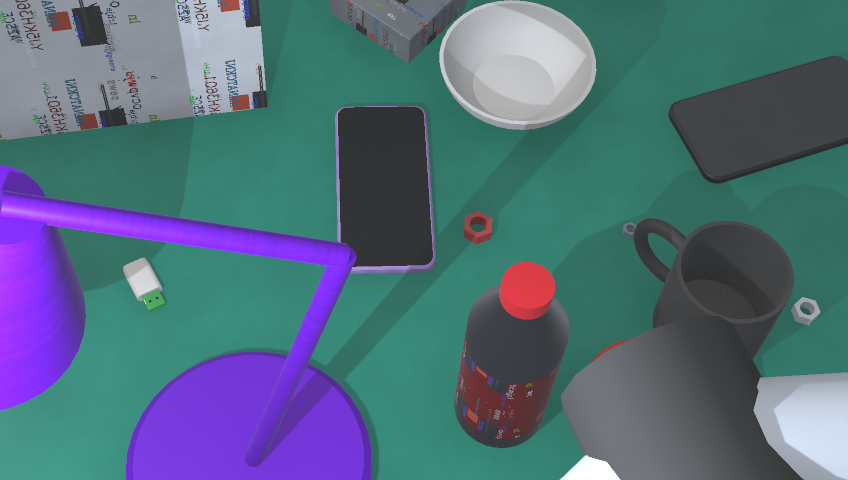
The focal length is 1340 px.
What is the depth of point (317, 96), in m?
1.011
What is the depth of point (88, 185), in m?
0.960
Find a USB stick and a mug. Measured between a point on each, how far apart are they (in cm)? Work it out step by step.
USB stick: pixel (144, 284), depth ≈ 91.0 cm
Mug: pixel (720, 276), depth ≈ 93.3 cm
Gap in the image plane ≈ 39.7 cm
Depth gap = 93.3 - 91.0 = 2.3 cm
Distance = sqrt(gap in the image plane^2 + depth gap^2) = sqrt(39.7^2 + 2.3^2) = 39.8 cm
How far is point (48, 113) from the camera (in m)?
0.959
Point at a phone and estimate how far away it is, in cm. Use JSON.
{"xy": [765, 120], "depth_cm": 101.0}
